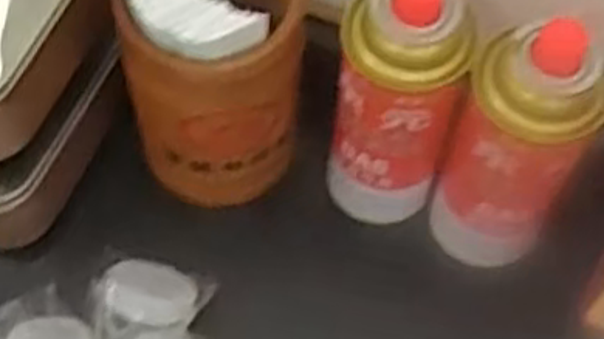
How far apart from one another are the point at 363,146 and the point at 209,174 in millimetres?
93

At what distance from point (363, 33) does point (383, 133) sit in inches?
2.36

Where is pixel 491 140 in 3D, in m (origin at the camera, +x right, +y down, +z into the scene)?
(0.094, -0.015, 0.513)

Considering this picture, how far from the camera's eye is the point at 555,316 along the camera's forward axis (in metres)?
0.692

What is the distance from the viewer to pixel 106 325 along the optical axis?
22.27 inches

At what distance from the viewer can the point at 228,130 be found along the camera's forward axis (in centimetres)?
53.6

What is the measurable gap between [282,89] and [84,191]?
17.2cm

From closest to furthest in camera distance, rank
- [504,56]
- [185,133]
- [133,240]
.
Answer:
[504,56] → [185,133] → [133,240]

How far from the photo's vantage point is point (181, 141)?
565mm

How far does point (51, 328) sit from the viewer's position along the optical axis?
0.571 metres

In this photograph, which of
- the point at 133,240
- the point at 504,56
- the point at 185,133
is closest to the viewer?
the point at 504,56

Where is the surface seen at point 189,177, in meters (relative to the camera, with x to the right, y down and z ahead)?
(-0.067, 0.005, 0.602)

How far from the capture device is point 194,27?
486mm

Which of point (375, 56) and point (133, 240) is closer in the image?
point (375, 56)

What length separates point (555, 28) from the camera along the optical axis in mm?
468

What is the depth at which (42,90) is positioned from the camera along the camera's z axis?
545 mm

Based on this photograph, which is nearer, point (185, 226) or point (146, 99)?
point (146, 99)

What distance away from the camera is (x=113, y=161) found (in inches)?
25.40

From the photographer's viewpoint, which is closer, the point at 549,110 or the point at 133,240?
the point at 549,110

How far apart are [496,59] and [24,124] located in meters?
0.249

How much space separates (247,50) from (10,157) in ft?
0.488

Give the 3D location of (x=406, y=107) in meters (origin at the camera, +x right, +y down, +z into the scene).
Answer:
(0.052, -0.031, 0.513)
